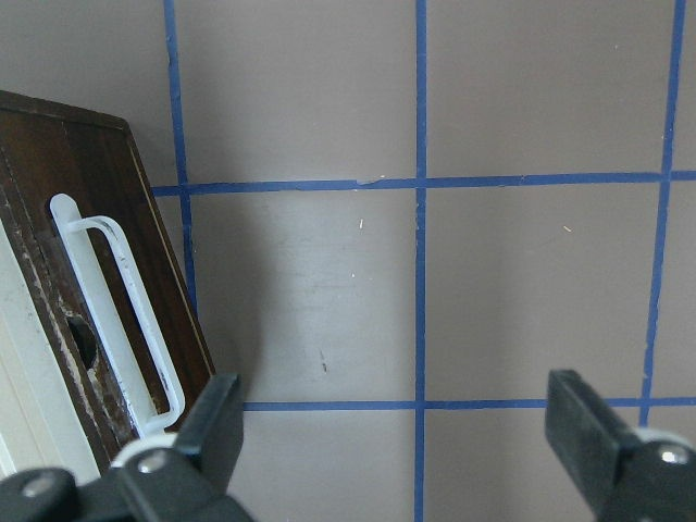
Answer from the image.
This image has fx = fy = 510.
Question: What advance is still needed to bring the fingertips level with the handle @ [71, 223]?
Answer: 19.6 cm forward.

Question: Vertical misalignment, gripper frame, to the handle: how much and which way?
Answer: Target offset 2.3 cm up.

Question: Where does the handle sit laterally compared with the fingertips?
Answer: Close to 21.4 cm to the left.

